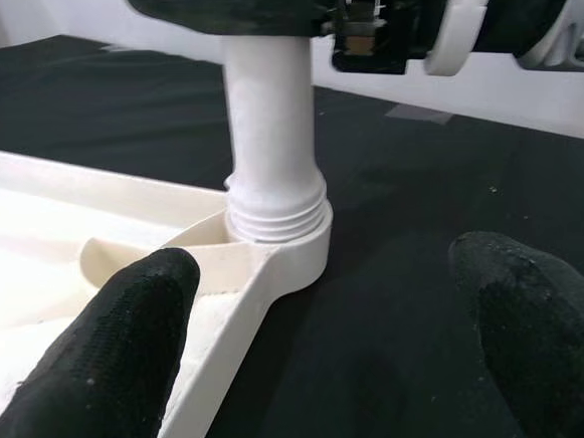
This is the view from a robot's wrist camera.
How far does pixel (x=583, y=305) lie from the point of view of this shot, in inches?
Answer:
2.6
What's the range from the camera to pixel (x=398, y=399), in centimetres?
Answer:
20.1
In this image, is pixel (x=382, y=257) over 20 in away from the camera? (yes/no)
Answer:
no
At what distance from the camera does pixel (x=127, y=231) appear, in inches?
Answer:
11.4
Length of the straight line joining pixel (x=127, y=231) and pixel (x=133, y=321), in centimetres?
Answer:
23.6
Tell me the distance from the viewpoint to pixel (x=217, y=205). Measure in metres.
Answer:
0.260
